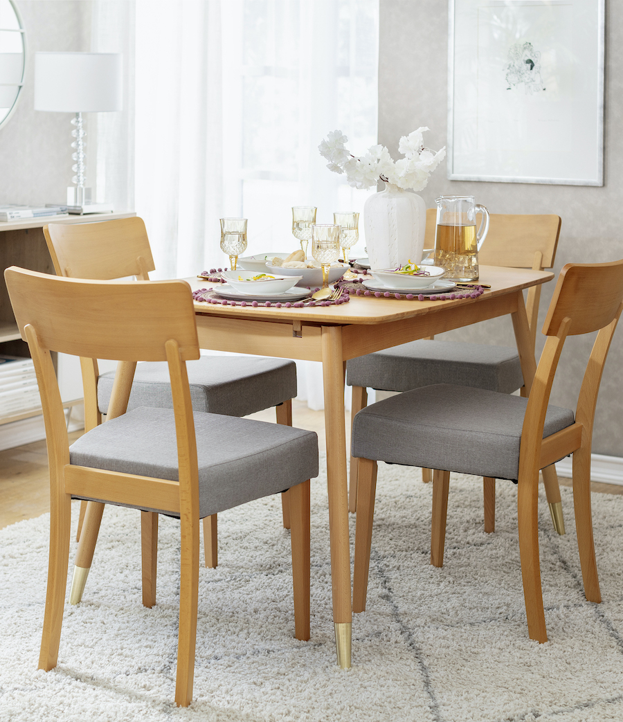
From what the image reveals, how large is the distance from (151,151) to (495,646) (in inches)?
113

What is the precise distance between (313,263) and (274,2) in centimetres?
210

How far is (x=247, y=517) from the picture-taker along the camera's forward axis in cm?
273

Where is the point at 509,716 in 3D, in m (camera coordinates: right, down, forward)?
(0.36, 0.65, 1.68)

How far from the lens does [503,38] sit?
3.06 meters

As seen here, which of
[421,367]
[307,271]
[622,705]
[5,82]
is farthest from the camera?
[5,82]

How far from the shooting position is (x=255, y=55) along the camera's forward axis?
13.0ft

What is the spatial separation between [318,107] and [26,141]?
118cm

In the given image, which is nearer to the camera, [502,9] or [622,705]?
[622,705]

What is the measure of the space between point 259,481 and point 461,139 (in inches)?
73.4

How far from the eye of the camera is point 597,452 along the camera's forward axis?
10.3ft

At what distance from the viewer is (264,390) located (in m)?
2.41

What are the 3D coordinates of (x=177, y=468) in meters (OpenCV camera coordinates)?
(-0.24, 0.19, 1.65)

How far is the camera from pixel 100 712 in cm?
169

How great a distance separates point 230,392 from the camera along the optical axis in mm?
2303

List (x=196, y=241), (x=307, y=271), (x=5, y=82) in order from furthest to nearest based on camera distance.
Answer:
(x=196, y=241) > (x=5, y=82) > (x=307, y=271)

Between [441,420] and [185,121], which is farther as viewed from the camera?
[185,121]

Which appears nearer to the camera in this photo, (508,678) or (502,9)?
(508,678)

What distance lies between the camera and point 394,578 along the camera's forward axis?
229 cm

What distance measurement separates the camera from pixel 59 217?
3.27m

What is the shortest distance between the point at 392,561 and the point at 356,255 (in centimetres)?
152

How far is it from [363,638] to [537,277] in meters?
0.99

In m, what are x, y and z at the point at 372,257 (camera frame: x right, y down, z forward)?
(0.15, -0.26, 2.28)
